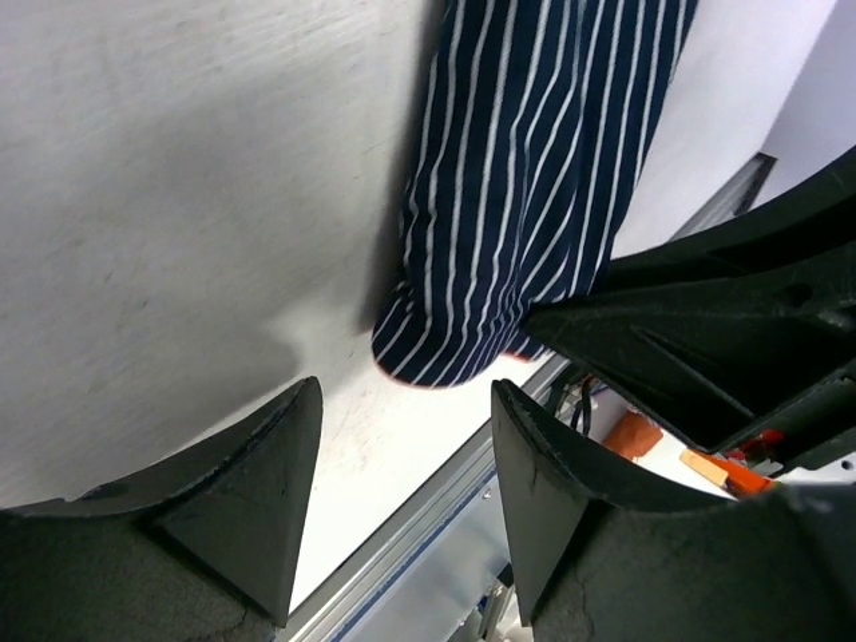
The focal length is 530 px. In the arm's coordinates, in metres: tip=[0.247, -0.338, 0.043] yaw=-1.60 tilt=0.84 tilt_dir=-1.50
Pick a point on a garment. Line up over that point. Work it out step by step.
Garment: at (549, 87)
Going straight down, the gripper lands at: (341, 337)
Error right in the picture ≈ 0.055 m
Error up in the picture ≈ 0.067 m
Picture right, in the arm's axes = (cos(yaw), sin(yaw)) = (cos(-1.60), sin(-1.60)) = (-0.029, -1.000)
Picture up, in the arm's axes = (-sin(yaw), cos(yaw)) = (1.000, -0.029)
Move = error right × picture right + error up × picture up = 0.055 × (-0.029, -1.000) + 0.067 × (1.000, -0.029) = (0.065, -0.057) m
Goal = tip + move = (0.247, -0.338) + (0.065, -0.057) = (0.312, -0.395) m
Distance to move = √(0.065² + (-0.057)²) = 0.086 m
Lined up already (within 0.02 m)? 0.086 ≥ 0.02, so no
